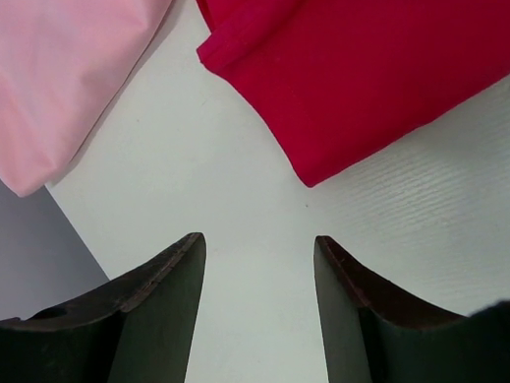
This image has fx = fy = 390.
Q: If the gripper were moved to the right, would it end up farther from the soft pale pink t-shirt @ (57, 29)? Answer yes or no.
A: yes
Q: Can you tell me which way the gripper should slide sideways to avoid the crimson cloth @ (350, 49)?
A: left
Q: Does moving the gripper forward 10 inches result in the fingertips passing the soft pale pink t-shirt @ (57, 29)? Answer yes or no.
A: yes
